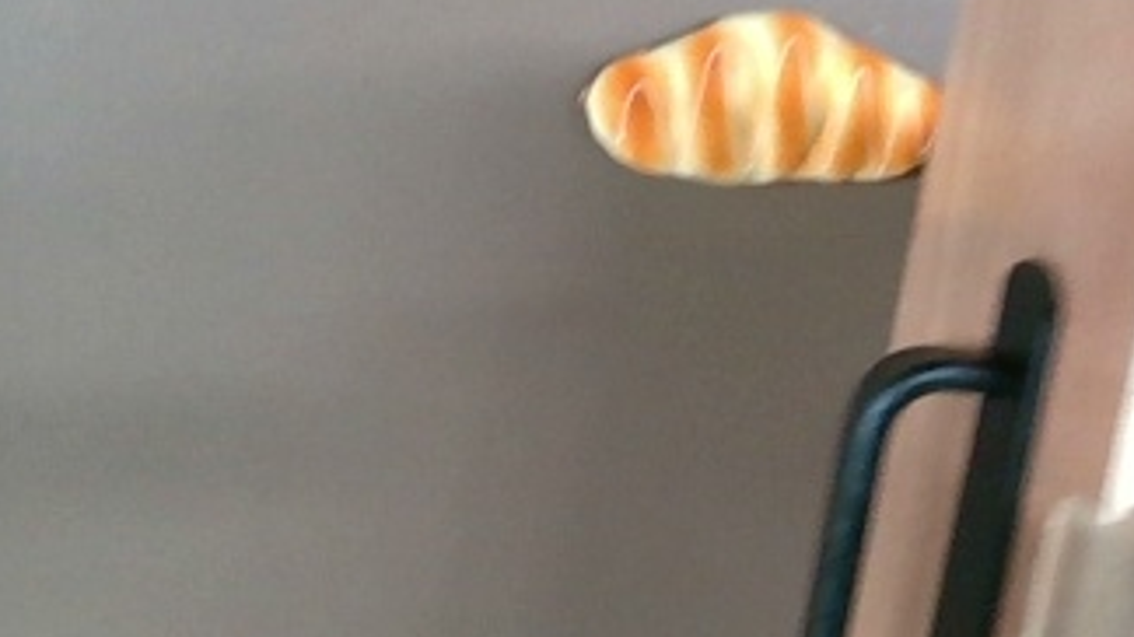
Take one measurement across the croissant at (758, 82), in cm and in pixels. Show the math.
Physical size ≈ 5.9 cm
Edge pixels: (757, 15), (761, 180)
Size in pixels = √((761 - 757)² + (180 - 15)²) = 165 px
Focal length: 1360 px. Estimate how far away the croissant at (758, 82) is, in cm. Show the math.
Distance from the camera = focal length × physical size / size in pixels = 1360 × 5.9 / 165 = 48.6 cm
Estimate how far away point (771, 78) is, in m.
0.485
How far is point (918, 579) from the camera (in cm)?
29.6
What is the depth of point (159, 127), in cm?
48.8
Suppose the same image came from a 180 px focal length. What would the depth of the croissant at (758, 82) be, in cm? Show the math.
Distance from the camera = focal length × physical size / size in pixels = 180 × 5.9 / 165 = 6.4 cm
